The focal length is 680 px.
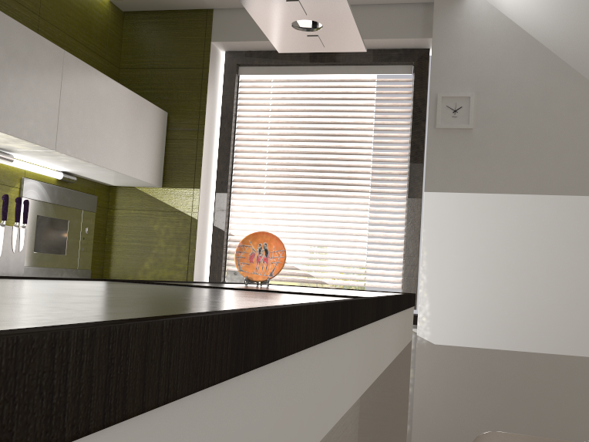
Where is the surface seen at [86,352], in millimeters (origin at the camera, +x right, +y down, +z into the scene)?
(-100, 63, 330)

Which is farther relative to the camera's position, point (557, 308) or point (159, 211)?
point (159, 211)

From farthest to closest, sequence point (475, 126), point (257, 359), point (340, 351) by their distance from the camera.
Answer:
point (475, 126), point (340, 351), point (257, 359)

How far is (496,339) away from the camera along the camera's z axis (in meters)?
3.30

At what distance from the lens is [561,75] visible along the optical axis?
3.35m

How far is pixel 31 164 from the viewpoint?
3204mm

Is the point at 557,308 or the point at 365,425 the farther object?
the point at 557,308

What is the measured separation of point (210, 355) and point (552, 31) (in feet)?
11.0

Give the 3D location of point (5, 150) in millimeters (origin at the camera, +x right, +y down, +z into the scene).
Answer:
(-1242, -301, 2952)

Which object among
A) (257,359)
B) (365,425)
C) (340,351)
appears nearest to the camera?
(257,359)

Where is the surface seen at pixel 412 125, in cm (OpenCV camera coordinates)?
(65, -53, 377)

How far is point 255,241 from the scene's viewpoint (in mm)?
2407

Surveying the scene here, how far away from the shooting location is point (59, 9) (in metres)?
3.44

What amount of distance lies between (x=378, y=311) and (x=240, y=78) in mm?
12790

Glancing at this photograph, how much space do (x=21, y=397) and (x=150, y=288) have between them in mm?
940

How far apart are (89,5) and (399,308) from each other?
8.40ft

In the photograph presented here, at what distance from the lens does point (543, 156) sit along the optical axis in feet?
10.9

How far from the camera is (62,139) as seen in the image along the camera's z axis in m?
2.91

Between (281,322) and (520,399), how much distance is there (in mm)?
2885

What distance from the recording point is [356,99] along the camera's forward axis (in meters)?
3.89

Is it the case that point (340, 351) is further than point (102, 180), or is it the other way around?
point (102, 180)

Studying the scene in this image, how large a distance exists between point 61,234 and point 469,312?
82.4 inches

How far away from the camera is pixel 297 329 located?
76 cm
